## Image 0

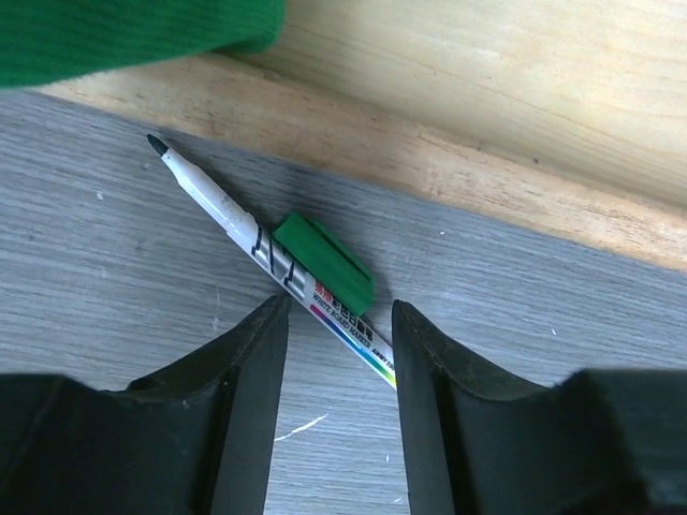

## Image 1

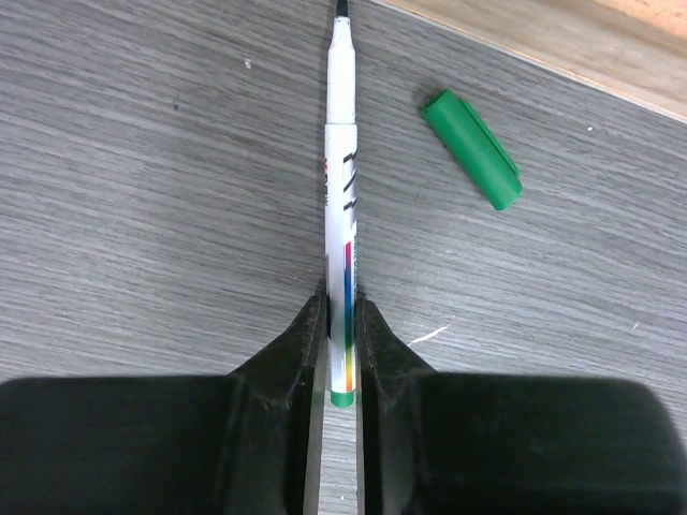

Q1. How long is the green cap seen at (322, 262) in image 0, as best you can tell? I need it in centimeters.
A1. 4.2cm end to end.

